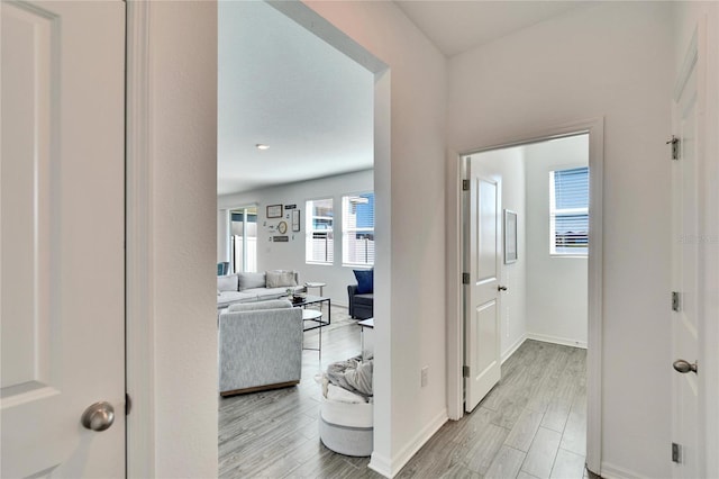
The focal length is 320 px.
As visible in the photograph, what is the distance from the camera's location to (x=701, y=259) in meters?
1.07

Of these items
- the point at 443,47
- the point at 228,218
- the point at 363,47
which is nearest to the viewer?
the point at 363,47

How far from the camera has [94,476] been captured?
79 cm

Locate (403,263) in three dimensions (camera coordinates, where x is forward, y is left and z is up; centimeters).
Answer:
(190, -27, -15)

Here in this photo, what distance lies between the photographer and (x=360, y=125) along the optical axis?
366 cm

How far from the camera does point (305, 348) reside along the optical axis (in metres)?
3.96

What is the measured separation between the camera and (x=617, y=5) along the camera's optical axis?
1.78m

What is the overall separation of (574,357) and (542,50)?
10.5 ft

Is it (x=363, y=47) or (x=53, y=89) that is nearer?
(x=53, y=89)

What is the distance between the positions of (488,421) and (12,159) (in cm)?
279

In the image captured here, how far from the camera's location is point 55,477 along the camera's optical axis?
0.73 meters

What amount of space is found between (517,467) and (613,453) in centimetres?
53

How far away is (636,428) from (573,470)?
0.43 metres

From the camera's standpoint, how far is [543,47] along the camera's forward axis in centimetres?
204

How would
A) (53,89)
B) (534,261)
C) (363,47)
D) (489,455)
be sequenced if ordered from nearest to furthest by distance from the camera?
(53,89)
(363,47)
(489,455)
(534,261)

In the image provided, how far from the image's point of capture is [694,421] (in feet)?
3.86

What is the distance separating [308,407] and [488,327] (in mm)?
1622

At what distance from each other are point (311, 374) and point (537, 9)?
11.2 feet

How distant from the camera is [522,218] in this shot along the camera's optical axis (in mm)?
4176

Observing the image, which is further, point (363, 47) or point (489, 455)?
point (489, 455)

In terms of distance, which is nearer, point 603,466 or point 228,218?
point 603,466

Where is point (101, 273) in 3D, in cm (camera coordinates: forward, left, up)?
(80, 66, -9)

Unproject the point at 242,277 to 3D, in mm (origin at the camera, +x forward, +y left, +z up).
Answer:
(5676, 2112, -677)
